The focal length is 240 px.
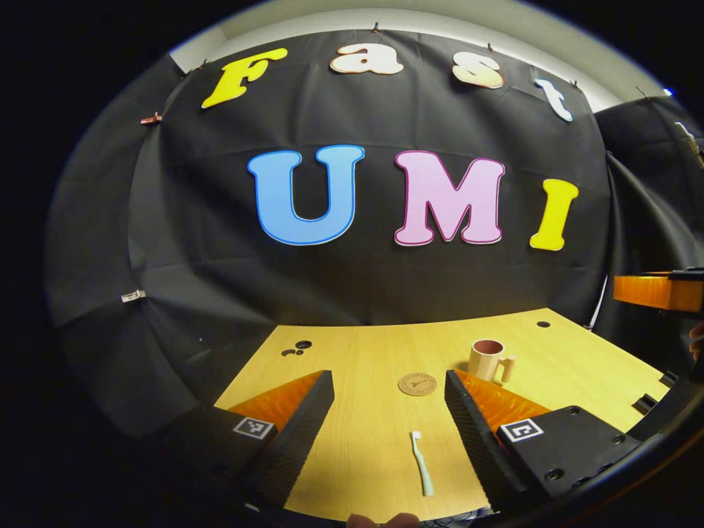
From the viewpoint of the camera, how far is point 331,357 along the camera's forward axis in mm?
613

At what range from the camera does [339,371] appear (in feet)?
1.792

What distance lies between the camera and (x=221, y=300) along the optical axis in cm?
70.4

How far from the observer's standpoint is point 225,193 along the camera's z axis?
2.051 ft

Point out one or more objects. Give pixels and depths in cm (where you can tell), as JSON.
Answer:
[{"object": "coaster", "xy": [417, 384], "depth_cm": 46.5}, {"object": "toothbrush", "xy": [423, 471]}, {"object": "desktop", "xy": [364, 352], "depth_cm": 63.3}, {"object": "empty mug", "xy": [487, 359], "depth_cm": 40.3}]

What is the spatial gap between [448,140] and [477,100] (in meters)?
0.226

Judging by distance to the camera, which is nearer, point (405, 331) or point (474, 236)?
point (474, 236)

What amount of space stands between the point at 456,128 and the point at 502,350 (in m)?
0.705

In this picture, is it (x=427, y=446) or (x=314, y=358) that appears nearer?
(x=427, y=446)

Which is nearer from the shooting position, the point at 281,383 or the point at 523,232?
the point at 281,383

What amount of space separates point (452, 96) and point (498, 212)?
0.466 metres

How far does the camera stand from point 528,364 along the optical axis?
44.2 centimetres

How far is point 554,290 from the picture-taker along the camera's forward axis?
695 millimetres

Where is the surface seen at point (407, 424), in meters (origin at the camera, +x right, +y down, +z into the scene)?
(0.089, 0.348, 0.339)

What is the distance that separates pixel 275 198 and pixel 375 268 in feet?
1.245

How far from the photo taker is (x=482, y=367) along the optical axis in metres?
0.414

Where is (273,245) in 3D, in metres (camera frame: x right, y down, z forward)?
(-0.238, -0.064, 0.682)

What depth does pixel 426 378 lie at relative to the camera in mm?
486
